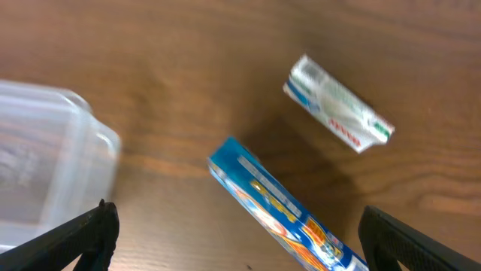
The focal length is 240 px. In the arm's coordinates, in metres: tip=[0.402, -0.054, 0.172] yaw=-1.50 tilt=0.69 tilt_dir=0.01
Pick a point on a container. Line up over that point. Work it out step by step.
Container: pixel (58, 147)
Spot straight below the gripper: (230, 208)
Gap right in the picture ≈ -0.197 m
Gap up in the picture ≈ 0.066 m
Picture right, in the arm's axes = (cos(yaw), sin(yaw)) = (cos(-1.50), sin(-1.50)) = (0.071, -0.997)
Picture up, in the arm's axes = (-sin(yaw), cos(yaw)) = (0.997, 0.071)
Move = gap right · picture right + gap up · picture up = -0.197 · (0.071, -0.997) + 0.066 · (0.997, 0.071) = (0.052, 0.201) m
Goal = tip + move = (0.402, -0.054) + (0.052, 0.201) = (0.454, 0.147) m
Distance to move = √(0.052² + 0.201²) = 0.208 m
Lined up before moving (within 0.02 m)? 0.208 ≥ 0.02, so no
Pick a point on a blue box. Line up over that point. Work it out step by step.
Blue box: pixel (303, 235)
Spot straight below the gripper: (230, 208)
Gap right in the picture ≈ 0.049 m
Gap up in the picture ≈ -0.015 m
Picture right, in the arm's axes = (cos(yaw), sin(yaw)) = (cos(-1.50), sin(-1.50)) = (0.071, -0.997)
Picture up, in the arm's axes = (-sin(yaw), cos(yaw)) = (0.997, 0.071)
Move = gap right · picture right + gap up · picture up = 0.049 · (0.071, -0.997) + (-0.015) · (0.997, 0.071) = (-0.011, -0.050) m
Goal = tip + move = (0.402, -0.054) + (-0.011, -0.050) = (0.391, -0.104) m
Distance to move = √((-0.011)² + (-0.050)²) = 0.051 m
Lined up before moving (within 0.02 m)? 0.051 ≥ 0.02, so no
